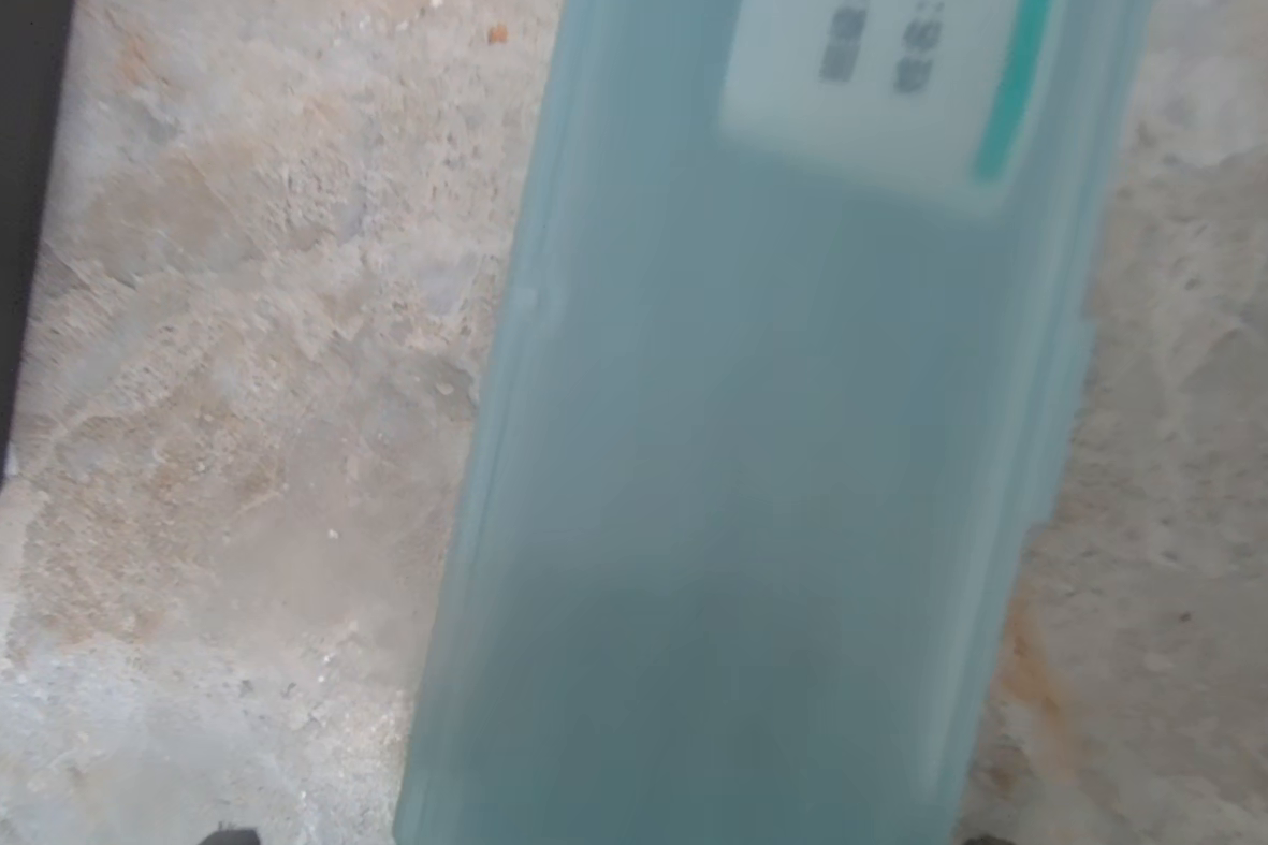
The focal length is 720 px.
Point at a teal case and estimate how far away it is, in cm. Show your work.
Position in the image: (797, 338)
Edges: (494, 352), (1061, 468)
Size in pixels = √((1061 - 494)² + (468 - 352)²) = 579 px
True size ≈ 9.1 cm
Depth = focal length × true size / size in pixels = 720 × 9.1 / 579 = 11.3 cm
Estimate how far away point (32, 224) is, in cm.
13.7
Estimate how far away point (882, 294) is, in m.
0.11
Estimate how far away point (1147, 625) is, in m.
0.11
